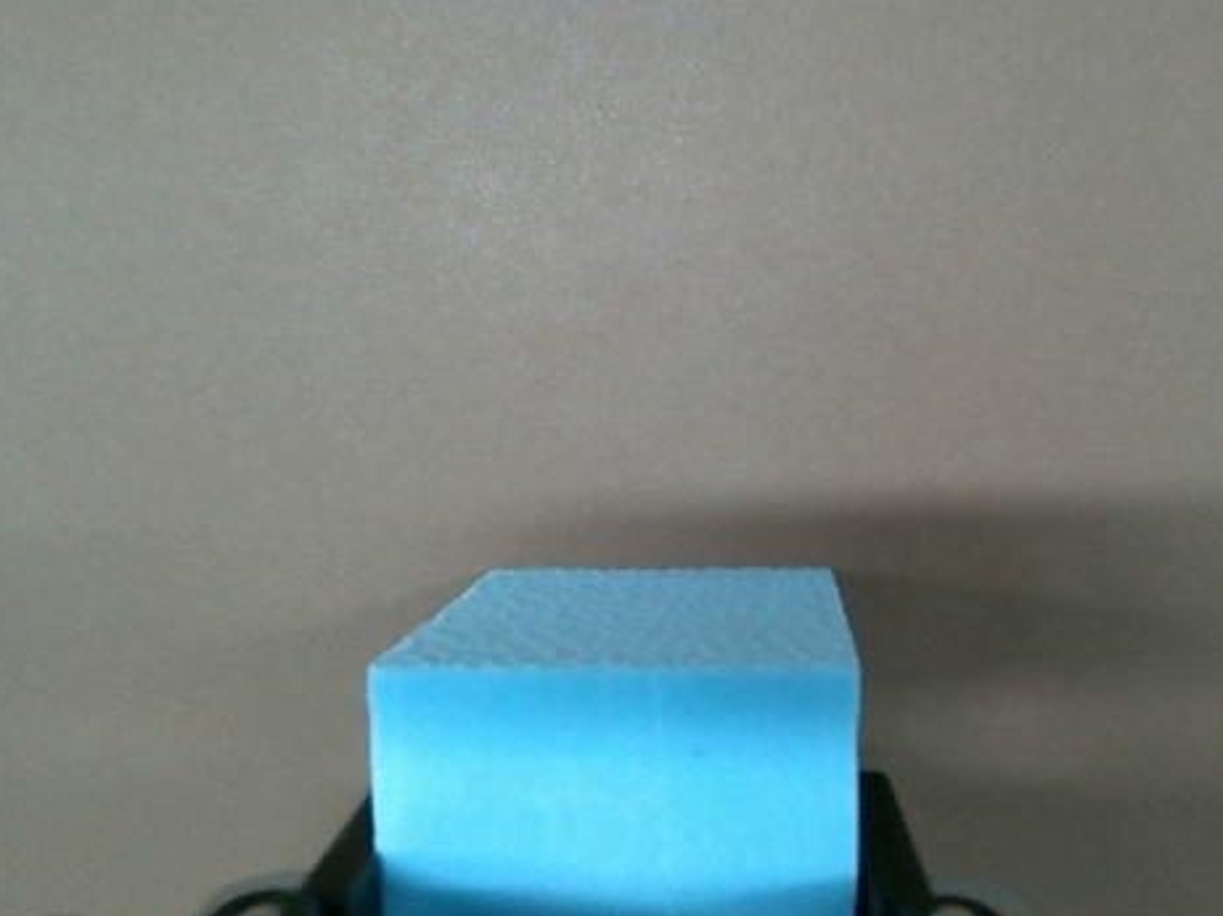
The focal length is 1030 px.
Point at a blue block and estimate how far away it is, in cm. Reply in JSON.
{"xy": [618, 750], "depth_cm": 11.9}
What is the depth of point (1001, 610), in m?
0.177
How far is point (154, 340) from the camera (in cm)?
18.0
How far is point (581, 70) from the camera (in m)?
0.173
